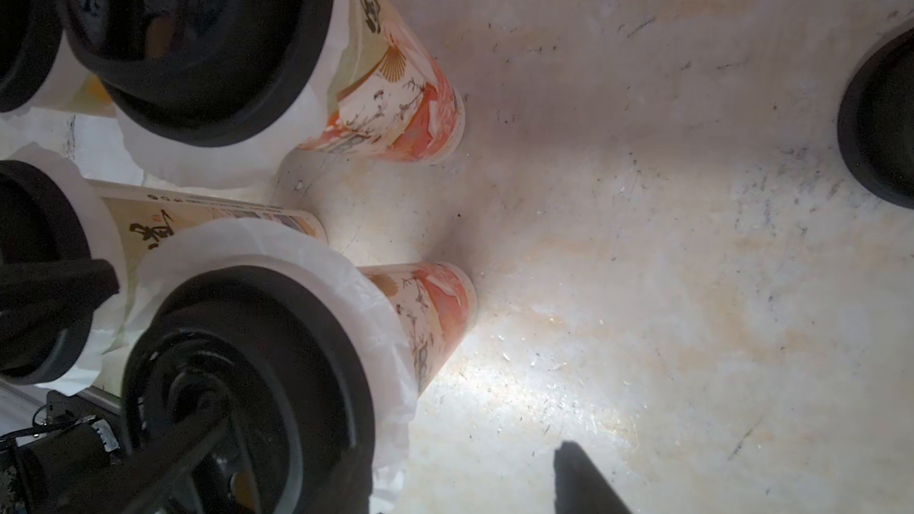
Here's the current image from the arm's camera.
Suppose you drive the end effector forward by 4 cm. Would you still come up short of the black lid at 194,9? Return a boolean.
true
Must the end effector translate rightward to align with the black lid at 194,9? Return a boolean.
false
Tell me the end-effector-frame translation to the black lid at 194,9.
left by 7.3 cm, up by 9.9 cm, forward by 5.8 cm
